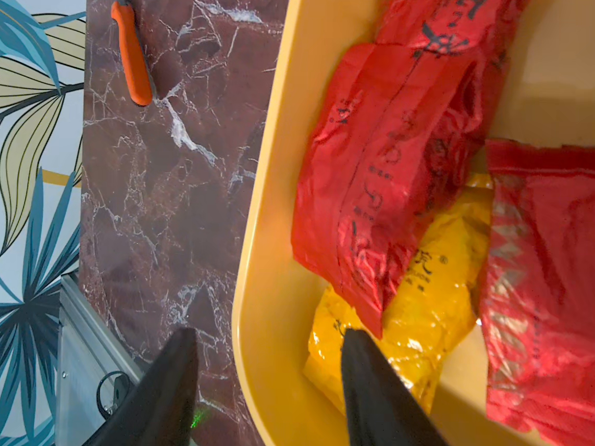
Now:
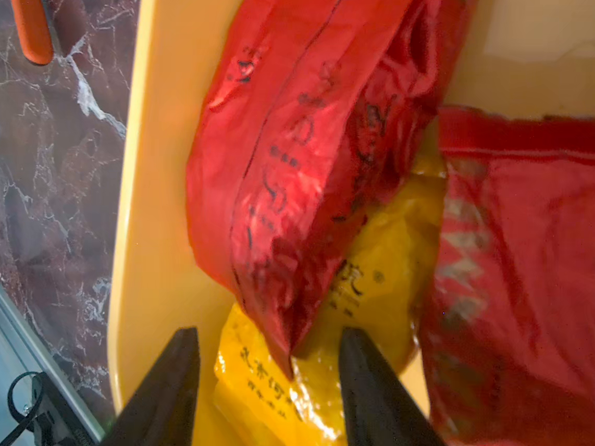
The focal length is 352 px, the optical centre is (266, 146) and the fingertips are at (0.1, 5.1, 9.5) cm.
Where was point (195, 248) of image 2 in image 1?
[299, 244]
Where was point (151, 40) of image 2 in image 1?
[282, 92]
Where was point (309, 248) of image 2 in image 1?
[398, 234]
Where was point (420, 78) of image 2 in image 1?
[470, 120]
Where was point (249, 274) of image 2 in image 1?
[352, 255]
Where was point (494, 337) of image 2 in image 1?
[533, 296]
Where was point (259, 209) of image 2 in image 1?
[362, 208]
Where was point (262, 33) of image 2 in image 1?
[354, 89]
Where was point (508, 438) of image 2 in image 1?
[547, 373]
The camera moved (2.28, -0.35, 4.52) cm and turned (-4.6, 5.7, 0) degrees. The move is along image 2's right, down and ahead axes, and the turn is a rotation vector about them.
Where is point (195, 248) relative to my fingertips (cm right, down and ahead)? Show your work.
In image 1: (299, 244)
Lens distortion: small
Without the rotation = (299, 244) rotated by (4.6, -5.7, 0) degrees = (264, 214)
Shift in x = 264 − 195 = 69 px
Pixels from centre = 264 − 266 = -2 px
Depth = (focal length × move right − pixels from centre × move ahead) ÷ shift = (352 × 2.28 − (-2) × 4.52) ÷ 69 = (802.56 − (-9.04)) ÷ 69 = 811.6 ÷ 69 = 11.8 cm
Right of the camera ≈ -2.4 cm
Down from the camera ≈ 3.2 cm
Offset = (right, down, depth) − fingertips = (-2.4, 3.2, 11.8) − (0.1, 5.1, 9.5) = (-2.5, -1.9, 2.3) cm
Between the fingers? no
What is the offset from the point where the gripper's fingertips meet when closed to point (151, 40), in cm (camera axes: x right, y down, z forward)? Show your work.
In image 1: (282, 92)
Lens distortion: small
Without the rotation = (282, 92) rotated by (4.6, -5.7, 0) degrees = (247, 63)
Shift in x = 247 − 151 = 96 px
Pixels from centre = 247 − 266 = -19 px
Depth = (focal length × move right − pixels from centre × move ahead) ÷ shift = (352 × 2.28 − (-19) × 4.52) ÷ 96 = (802.56 − (-85.88)) ÷ 96 = 888.44 ÷ 96 = 9.3 cm
Right of the camera ≈ -3.0 cm
Down from the camera ≈ -2.6 cm
Offset = (right, down, depth) − fingertips = (-3.0, -2.6, 9.3) − (0.1, 5.1, 9.5) = (-3.1, -7.7, -0.2) cm
Between the fingers? no
